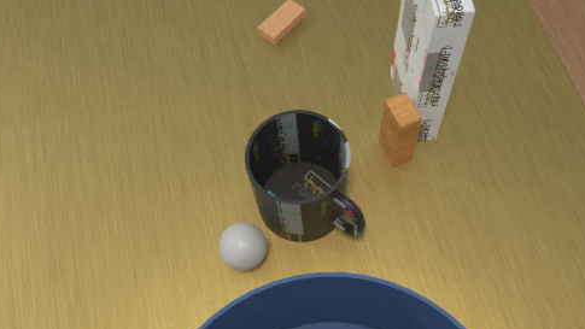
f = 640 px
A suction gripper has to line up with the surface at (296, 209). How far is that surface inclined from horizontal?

89 degrees

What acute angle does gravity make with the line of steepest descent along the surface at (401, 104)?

90 degrees

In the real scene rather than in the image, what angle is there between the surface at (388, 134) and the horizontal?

90 degrees

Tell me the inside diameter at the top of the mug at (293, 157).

81 millimetres

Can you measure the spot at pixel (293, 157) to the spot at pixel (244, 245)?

109 millimetres

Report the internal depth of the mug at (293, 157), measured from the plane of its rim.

93 millimetres

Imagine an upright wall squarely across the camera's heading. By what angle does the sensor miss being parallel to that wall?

64 degrees

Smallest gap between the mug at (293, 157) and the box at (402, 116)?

51 millimetres

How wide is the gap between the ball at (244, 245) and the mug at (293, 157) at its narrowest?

10 millimetres

